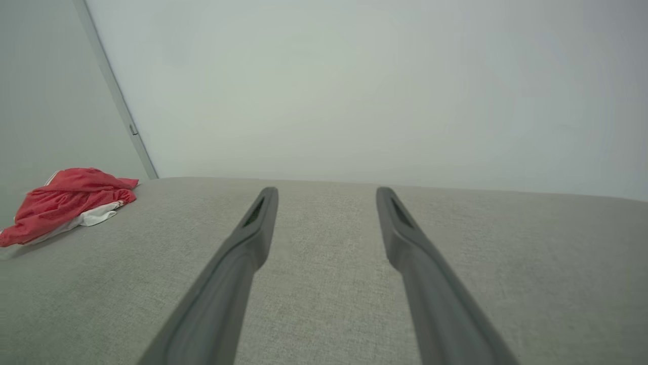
[request] distance camera the spot at pixel (58, 52)
Use centimetres.
[reply] 63.4 cm
[request] How far into the scene is the spot at pixel (487, 46), counting from the camera, in centimetres?
[reply] 46.5 cm
[request] The spot at pixel (255, 97): how much farther than the spot at pixel (147, 332), in centimetres?
[reply] 42.3 cm
[request] I'm trying to tell which is farther from the camera, the spot at pixel (62, 273) or the spot at pixel (372, 139).
[reply] the spot at pixel (372, 139)
[request] what depth is the spot at pixel (157, 271) at
Use centimetres.
[reply] 30.7 cm
